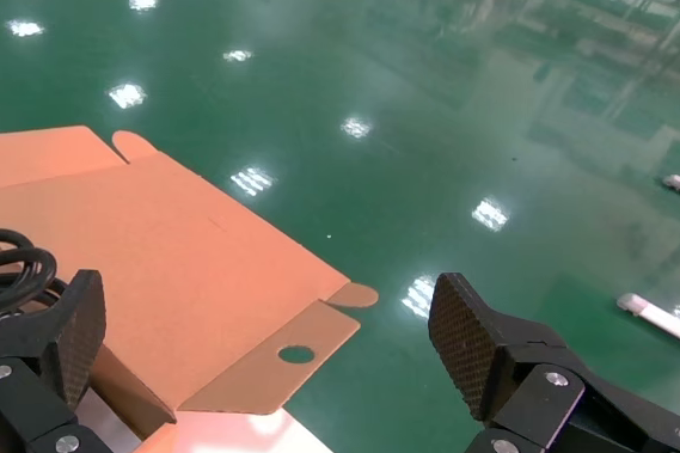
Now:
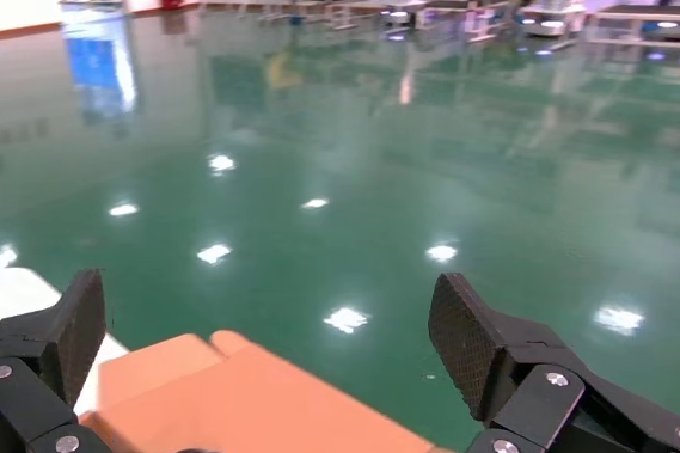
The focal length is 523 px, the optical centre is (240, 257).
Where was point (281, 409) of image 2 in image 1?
[181, 229]
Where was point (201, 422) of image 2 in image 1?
[80, 233]
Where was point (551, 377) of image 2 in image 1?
on the gripper
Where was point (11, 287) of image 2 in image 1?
out of view
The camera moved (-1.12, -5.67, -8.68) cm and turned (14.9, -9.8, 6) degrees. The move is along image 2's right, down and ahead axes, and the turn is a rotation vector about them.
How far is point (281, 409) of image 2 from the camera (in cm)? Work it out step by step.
Same point in image 1: (181, 229)
Lens distortion: small
With the camera's turn undone = (181, 229) rotated by (-14.9, 9.8, -6) degrees = (275, 368)
Disparity in y = 368 - 409 = -41 px
Pixels from centre = 368 - 257 = 111 px
Depth = (focal length * move down - pixels from centre * move ahead) / disparity = (523 * (-5.67) - 111 * (-8.68)) / (-41) = (-2965.41 - (-963.48)) / (-41) = -2001.93 / (-41) = 48.8 cm
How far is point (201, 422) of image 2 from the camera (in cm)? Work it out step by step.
Same point in image 1: (80, 233)
Lens distortion: small
With the camera's turn undone = (80, 233) rotated by (-14.9, 9.8, -6) degrees = (177, 381)
Disparity in y = 381 - 422 = -41 px
Pixels from centre = 381 - 257 = 124 px
Depth = (focal length * move down - pixels from centre * move ahead) / disparity = (523 * (-5.67) - 124 * (-8.68)) / (-41) = (-2965.41 - (-1076.32)) / (-41) = -1889.09 / (-41) = 46.1 cm
